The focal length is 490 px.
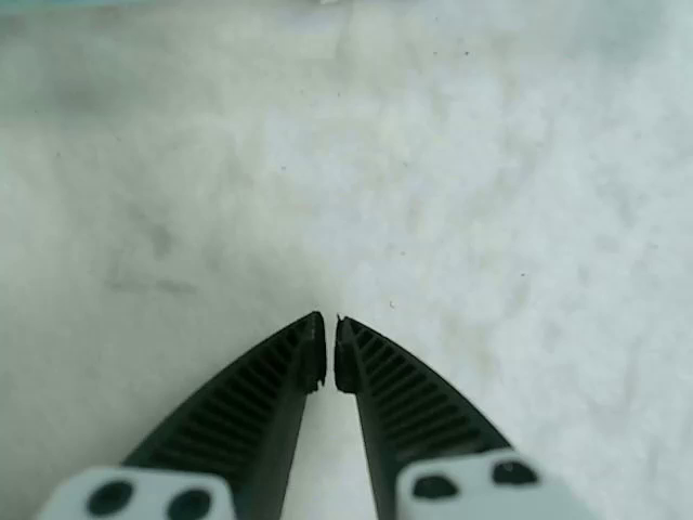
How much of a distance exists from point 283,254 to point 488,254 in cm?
7.3

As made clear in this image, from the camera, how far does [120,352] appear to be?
0.489 feet

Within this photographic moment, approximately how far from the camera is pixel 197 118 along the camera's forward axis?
15.5 cm

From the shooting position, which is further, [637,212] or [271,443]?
[637,212]

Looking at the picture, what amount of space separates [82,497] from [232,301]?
85 mm

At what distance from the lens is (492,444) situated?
3.39 inches

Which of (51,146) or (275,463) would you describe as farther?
(51,146)

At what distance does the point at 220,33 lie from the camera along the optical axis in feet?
0.516

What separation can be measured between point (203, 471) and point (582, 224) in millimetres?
153

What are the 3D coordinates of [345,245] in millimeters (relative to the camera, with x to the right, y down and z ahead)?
(-4, -5, 157)

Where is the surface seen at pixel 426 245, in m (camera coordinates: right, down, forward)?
(0.023, -0.005, 0.164)

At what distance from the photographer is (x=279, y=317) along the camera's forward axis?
15.5 centimetres

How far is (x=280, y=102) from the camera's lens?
0.157m

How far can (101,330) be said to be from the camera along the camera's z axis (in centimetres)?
14.9

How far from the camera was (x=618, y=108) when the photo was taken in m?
0.178

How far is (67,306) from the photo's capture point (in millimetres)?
149

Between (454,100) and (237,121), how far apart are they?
7.2cm

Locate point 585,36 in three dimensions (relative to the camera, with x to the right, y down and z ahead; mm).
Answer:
(78, -77, 167)

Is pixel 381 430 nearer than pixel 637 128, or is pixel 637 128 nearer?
pixel 381 430

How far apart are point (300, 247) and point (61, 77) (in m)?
0.092

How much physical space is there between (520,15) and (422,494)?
15.4cm
